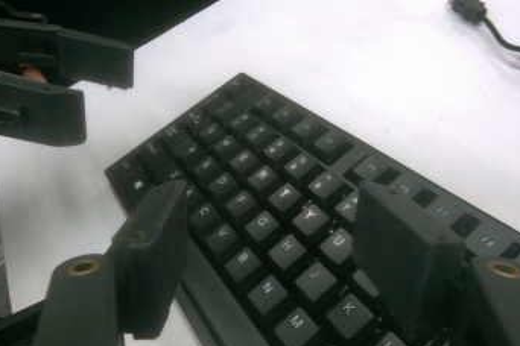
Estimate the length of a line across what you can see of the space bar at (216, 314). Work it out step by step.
Physical size ~ 1.6 cm
Endpoints: (206, 322), (236, 301)
Size in pixels = sqrt((236 - 206)**2 + (322 - 301)**2) = 37 px
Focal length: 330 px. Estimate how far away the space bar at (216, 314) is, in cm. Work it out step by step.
Distance = focal length * physical size / size in pixels = 330 * 1.6 / 37 = 14.3 cm
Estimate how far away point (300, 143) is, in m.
0.192
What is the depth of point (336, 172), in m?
0.173
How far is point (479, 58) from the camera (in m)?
0.224
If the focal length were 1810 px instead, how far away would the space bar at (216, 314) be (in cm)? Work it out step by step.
Distance = focal length * physical size / size in pixels = 1810 * 1.6 / 37 = 78.3 cm
